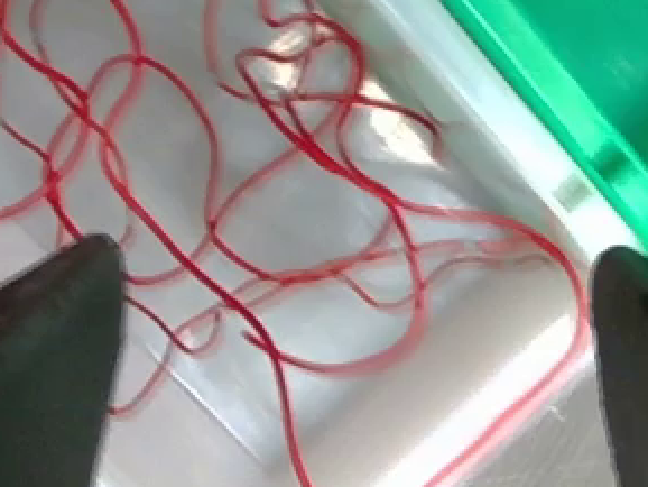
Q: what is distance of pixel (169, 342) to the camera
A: Maybe 271 millimetres.
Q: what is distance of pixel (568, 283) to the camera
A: Maybe 238 millimetres.
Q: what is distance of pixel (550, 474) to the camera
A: Maybe 296 millimetres.
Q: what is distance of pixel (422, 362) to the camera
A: Maybe 264 millimetres.
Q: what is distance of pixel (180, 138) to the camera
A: Maybe 257 millimetres.
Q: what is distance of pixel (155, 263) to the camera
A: Maybe 265 millimetres.
